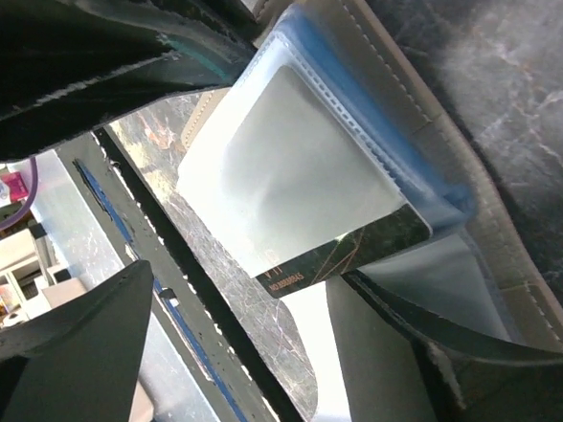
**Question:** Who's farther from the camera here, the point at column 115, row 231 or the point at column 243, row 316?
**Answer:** the point at column 115, row 231

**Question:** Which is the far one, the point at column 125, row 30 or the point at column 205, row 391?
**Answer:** the point at column 205, row 391

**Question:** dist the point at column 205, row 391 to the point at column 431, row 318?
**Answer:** around 30.2 centimetres

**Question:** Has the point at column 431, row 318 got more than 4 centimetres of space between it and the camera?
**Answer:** yes

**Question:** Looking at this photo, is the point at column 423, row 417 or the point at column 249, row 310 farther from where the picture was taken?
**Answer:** the point at column 249, row 310

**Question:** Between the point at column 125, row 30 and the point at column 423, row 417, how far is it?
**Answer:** around 9.6 centimetres

